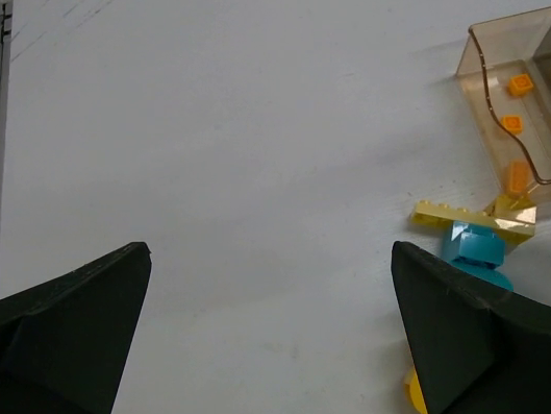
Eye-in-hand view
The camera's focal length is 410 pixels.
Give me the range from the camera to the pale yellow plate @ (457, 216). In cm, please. 33.6 cm.
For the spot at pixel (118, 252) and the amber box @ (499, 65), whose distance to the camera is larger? The amber box @ (499, 65).
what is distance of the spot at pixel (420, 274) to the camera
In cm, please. 11.8 cm.
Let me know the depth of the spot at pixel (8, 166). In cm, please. 45.7 cm.
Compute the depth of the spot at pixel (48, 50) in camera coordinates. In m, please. 0.509 m.
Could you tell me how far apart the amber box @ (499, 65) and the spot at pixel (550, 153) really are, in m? 0.106 m.
